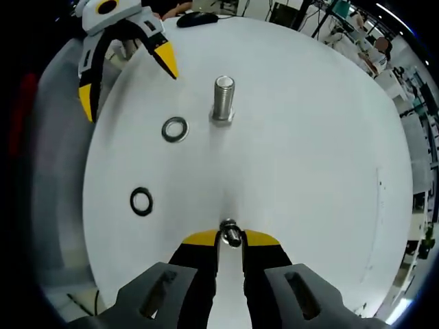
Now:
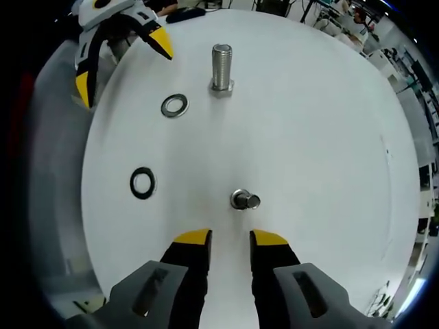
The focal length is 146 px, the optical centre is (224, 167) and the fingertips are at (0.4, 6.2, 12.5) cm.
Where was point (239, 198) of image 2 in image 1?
[227, 225]
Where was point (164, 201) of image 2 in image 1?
[161, 220]
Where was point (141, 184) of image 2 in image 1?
[140, 202]
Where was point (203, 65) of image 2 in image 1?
[206, 88]
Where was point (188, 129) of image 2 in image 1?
[187, 155]
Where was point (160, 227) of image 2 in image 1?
[156, 240]
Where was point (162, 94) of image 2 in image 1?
[164, 114]
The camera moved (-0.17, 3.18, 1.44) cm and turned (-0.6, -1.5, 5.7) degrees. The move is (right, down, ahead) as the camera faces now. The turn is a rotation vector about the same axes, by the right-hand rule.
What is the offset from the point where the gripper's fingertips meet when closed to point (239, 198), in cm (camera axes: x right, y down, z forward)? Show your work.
Same point in image 1: (227, 225)
Lens distortion: too large to triangulate
Depth by eye ≈ 13.2 cm
Right of the camera = (x − centre x) × depth ÷ focal length = (239 − 224) × 13.2 ÷ 146 = 1.4 cm
Down from the camera = (y − centre y) × depth ÷ focal length = (198 − 167) × 13.2 ÷ 146 = 2.8 cm
Offset = (right, down, depth) − fingertips = (1.4, 2.8, 13.2) − (0.4, 6.2, 12.5) = (1.0, -3.4, 0.7) cm
Between the fingers? no
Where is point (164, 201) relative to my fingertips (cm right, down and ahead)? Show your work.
Same point in image 1: (161, 220)
Lens distortion: too large to triangulate
Depth by eye ≈ 13.9 cm
Right of the camera ≈ -6.2 cm
Down from the camera ≈ 3.4 cm
Offset = (right, down, depth) − fingertips = (-6.2, 3.4, 13.9) − (0.4, 6.2, 12.5) = (-6.6, -2.8, 1.4) cm
Between the fingers? no
